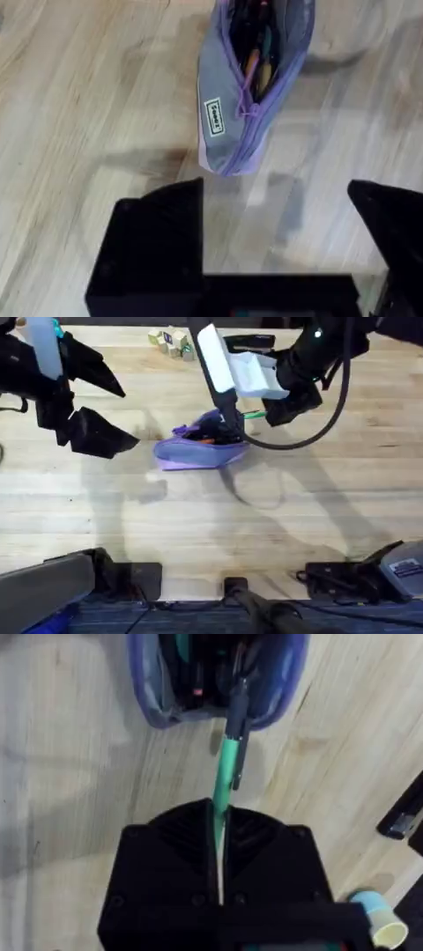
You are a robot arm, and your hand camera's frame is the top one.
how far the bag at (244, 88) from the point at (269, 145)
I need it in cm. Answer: 11.0 cm
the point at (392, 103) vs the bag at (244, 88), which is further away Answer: The point at (392, 103)
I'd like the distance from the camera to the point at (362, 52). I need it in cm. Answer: 41.9 cm
